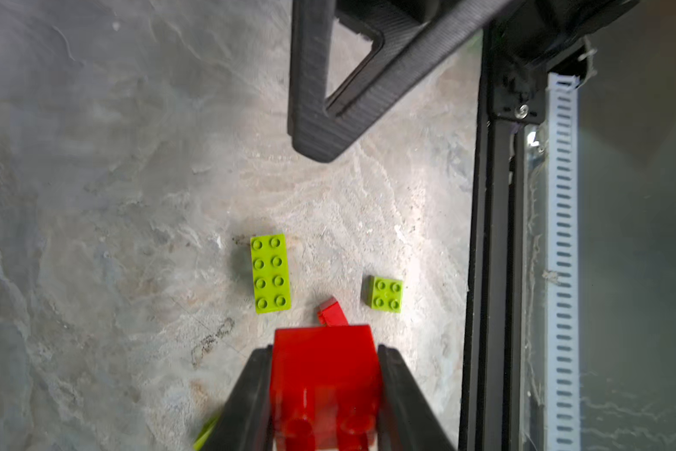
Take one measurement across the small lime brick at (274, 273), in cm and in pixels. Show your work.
Real size ~ 3.5 cm
Opposite edges: (253, 275), (288, 272)
Apparent size = sqrt((288 - 253)**2 + (275 - 272)**2) = 35 px
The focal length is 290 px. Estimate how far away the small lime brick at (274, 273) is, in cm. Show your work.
Distance from the camera = focal length * real size / apparent size = 290 * 3.5 / 35 = 29.0 cm
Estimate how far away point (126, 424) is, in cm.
28.7
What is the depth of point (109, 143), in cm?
32.7
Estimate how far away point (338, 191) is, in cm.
33.9
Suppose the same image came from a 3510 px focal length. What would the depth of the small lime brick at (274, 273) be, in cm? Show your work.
Distance from the camera = focal length * real size / apparent size = 3510 * 3.5 / 35 = 351.0 cm
